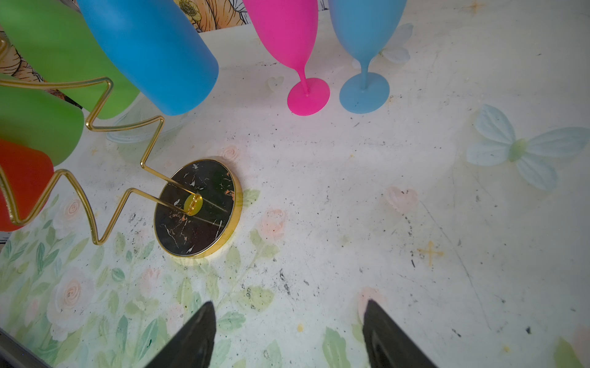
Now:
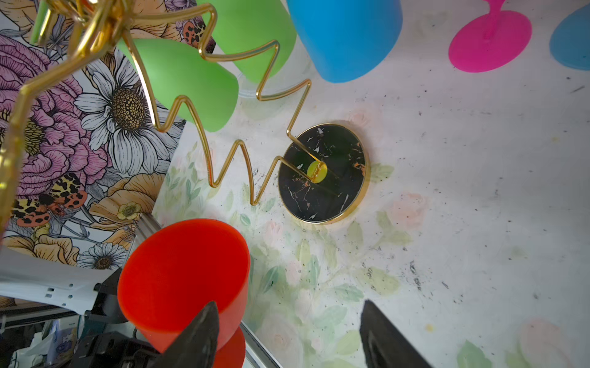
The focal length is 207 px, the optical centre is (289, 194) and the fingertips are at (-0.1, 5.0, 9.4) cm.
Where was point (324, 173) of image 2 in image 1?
[200, 204]
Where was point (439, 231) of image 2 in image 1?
[296, 236]
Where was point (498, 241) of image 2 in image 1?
[334, 234]
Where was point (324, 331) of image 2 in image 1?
out of view
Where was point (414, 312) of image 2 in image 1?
[287, 318]
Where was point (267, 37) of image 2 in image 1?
[96, 73]
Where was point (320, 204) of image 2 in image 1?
[197, 235]
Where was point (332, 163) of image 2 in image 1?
[206, 194]
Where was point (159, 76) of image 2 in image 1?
out of view
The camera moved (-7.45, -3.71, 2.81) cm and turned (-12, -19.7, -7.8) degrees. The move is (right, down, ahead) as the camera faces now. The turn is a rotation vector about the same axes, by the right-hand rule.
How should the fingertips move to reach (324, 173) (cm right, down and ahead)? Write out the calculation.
Same point in image 1: (200, 204)
Lens distortion: small
With the camera's turn undone = (200, 204) rotated by (12, 19.7, 7.8) degrees = (278, 154)
Shift in x = 278 − 324 = -46 px
Pixels from centre = 278 − 289 = -11 px
Depth = (focal length × move right − pixels from centre × move ahead) ÷ shift = (207 × (-7.45) − (-11) × 2.81) ÷ (-46) = (-1542.15 − (-30.91)) ÷ (-46) = -1511.24 ÷ (-46) = 32.9 cm
Right of the camera ≈ 5.6 cm
Down from the camera ≈ -3.1 cm
From the fingertips = (right, down, depth) − fingertips = (5.6, -3.1, 32.9) − (-0.1, 5.0, 9.4) = (5.7, -8.1, 23.5) cm
Would the fingertips close on that exact spot? no
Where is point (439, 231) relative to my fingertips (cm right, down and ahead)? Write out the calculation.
Same point in image 1: (296, 236)
Lens distortion: small
With the camera's turn undone = (296, 236) rotated by (12, 19.7, 7.8) degrees = (367, 199)
Shift in x = 367 − 439 = -72 px
Pixels from centre = 367 − 289 = 78 px
Depth = (focal length × move right − pixels from centre × move ahead) ÷ shift = (207 × (-7.45) − 78 × 2.81) ÷ (-72) = (-1542.15 − 219.18) ÷ (-72) = -1761.33 ÷ (-72) = 24.5 cm
Right of the camera ≈ 17.9 cm
Down from the camera ≈ 4.0 cm
From the fingertips = (right, down, depth) − fingertips = (17.9, 4.0, 24.5) − (-0.1, 5.0, 9.4) = (18.0, -1.0, 15.1) cm
Would the fingertips close on that exact spot? no
